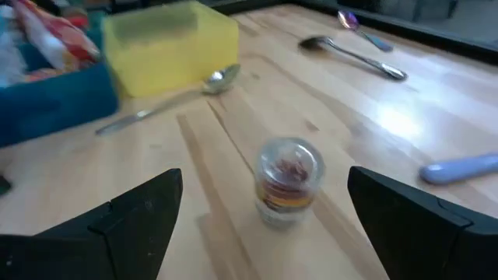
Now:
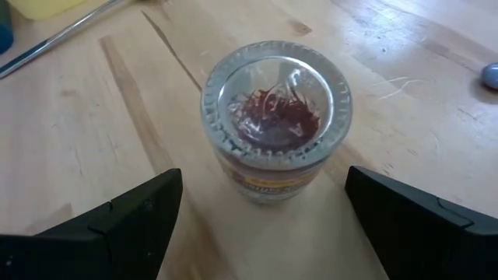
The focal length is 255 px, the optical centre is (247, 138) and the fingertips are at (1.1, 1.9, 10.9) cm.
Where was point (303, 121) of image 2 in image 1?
[301, 175]
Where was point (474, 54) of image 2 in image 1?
[418, 158]
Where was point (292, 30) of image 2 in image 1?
[306, 128]
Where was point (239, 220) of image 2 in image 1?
[260, 237]
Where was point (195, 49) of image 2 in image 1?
[241, 131]
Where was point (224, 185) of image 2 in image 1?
[253, 216]
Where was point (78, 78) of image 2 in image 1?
[161, 138]
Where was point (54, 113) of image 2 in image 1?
[145, 157]
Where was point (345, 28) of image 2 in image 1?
[340, 131]
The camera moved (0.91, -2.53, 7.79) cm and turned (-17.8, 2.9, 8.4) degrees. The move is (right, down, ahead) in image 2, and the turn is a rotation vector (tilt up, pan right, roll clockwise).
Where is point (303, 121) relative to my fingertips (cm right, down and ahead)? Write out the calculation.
In image 1: (301, 175)
Lens distortion: small
Corrected for the turn = (301, 175) rotated by (17.8, -2.9, -8.4) degrees = (287, 88)
Disparity in y = 88 - 121 = -33 px
Pixels from centre = 88 - 138 = -50 px
Depth = (focal length · move down - pixels from centre · move ahead) / disparity = (255 · (-2.53) - (-50) · 7.79) / (-33) = (-645.15 - (-389.5)) / (-33) = -255.65 / (-33) = 7.7 cm
Right of the camera = (x - centre x) · depth / focal length = (303 - 247) · 7.7 / 255 = 1.7 cm
Down from the camera = (y - centre y) · depth / focal length = (121 - 138) · 7.7 / 255 = -0.5 cm
Offset = (right, down, depth) - fingertips = (1.7, -0.5, 7.7) - (1.1, 1.9, 10.9) = (0.6, -2.4, -3.2) cm
Would the fingertips close on that exact spot? no
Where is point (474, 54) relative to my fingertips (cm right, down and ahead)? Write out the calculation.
In image 1: (418, 158)
Lens distortion: small
Corrected for the turn = (418, 158) rotated by (17.8, -2.9, -8.4) degrees = (401, 54)
Disparity in x = 401 - 474 = -73 px
Pixels from centre = 401 - 247 = 154 px
Depth = (focal length · move right - pixels from centre · move ahead) / disparity = (255 · 0.91 - 154 · 7.79) / (-73) = (232.05 - 1199.66) / (-73) = -967.61 / (-73) = 13.3 cm
Right of the camera ≈ 12.0 cm
Down from the camera ≈ -4.4 cm
Offset = (right, down, depth) - fingertips = (12.0, -4.4, 13.3) - (1.1, 1.9, 10.9) = (10.9, -6.3, 2.4) cm
Would the fingertips close on that exact spot? no
